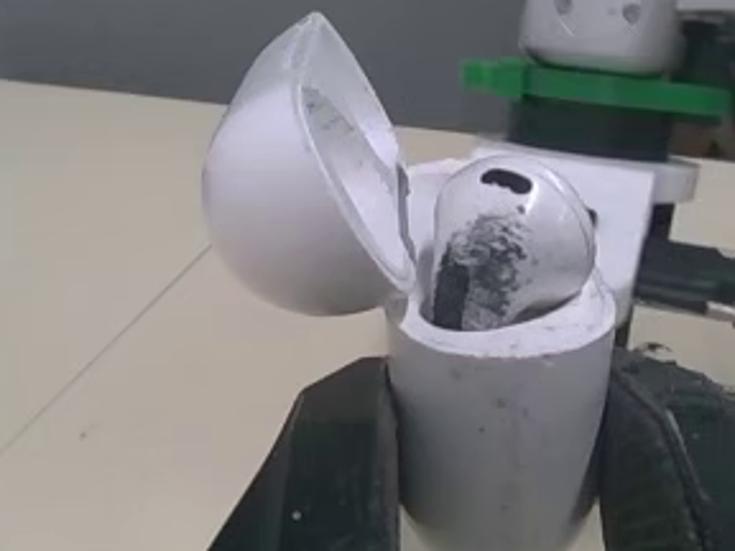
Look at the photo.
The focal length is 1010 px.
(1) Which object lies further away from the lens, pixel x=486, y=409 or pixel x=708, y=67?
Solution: Between pixel x=486, y=409 and pixel x=708, y=67, the one lying at greater depth is pixel x=708, y=67.
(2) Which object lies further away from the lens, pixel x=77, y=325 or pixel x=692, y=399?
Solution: Between pixel x=77, y=325 and pixel x=692, y=399, the one lying at greater depth is pixel x=77, y=325.
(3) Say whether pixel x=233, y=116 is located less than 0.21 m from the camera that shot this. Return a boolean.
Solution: True
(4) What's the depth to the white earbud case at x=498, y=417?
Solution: The white earbud case at x=498, y=417 appears at a camera distance of 0.080 m.
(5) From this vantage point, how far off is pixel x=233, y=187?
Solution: Relative to the camera, pixel x=233, y=187 sits at a depth of 0.086 m.
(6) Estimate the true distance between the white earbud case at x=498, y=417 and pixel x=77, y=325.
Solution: The Euclidean distance from the white earbud case at x=498, y=417 to pixel x=77, y=325 measures 0.357 m.
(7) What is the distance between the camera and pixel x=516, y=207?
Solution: The depth of pixel x=516, y=207 is 0.087 m.
